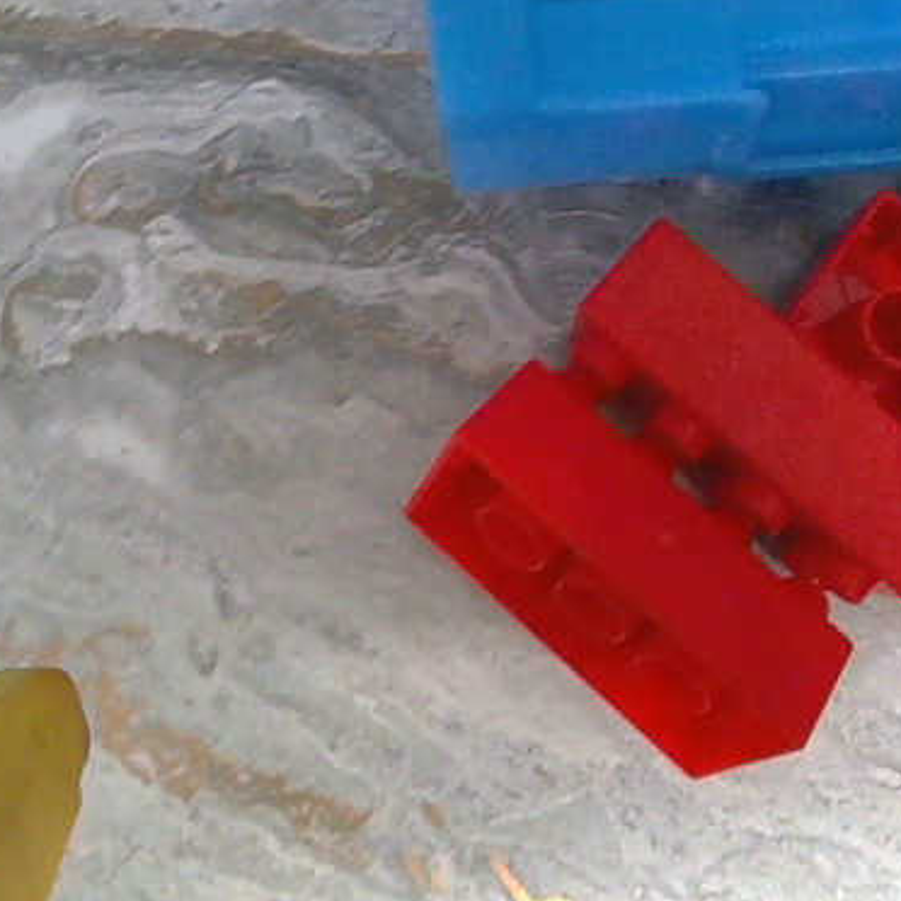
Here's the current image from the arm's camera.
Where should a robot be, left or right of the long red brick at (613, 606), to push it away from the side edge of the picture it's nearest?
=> right
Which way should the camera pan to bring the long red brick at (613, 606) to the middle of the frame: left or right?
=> right
